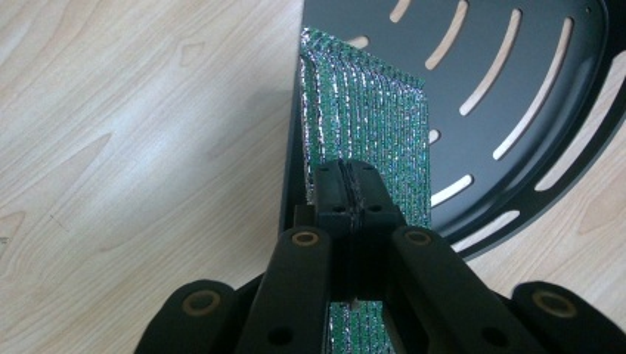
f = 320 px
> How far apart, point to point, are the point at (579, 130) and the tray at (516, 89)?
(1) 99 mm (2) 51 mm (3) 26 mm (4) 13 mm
(2) 51 mm
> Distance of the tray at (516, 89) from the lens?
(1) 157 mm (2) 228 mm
(2) 228 mm
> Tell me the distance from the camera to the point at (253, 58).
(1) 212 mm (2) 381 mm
(1) 212 mm
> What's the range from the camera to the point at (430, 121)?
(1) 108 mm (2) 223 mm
(2) 223 mm
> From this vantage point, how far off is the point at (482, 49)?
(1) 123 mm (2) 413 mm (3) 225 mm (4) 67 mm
(3) 225 mm
